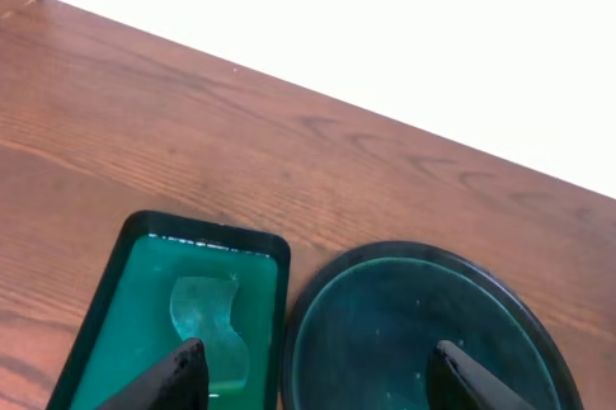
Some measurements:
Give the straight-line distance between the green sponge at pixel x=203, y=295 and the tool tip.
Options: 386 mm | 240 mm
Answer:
386 mm
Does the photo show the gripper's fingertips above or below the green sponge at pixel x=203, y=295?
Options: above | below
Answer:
below
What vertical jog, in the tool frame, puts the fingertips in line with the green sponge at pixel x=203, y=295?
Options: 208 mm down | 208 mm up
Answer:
208 mm down
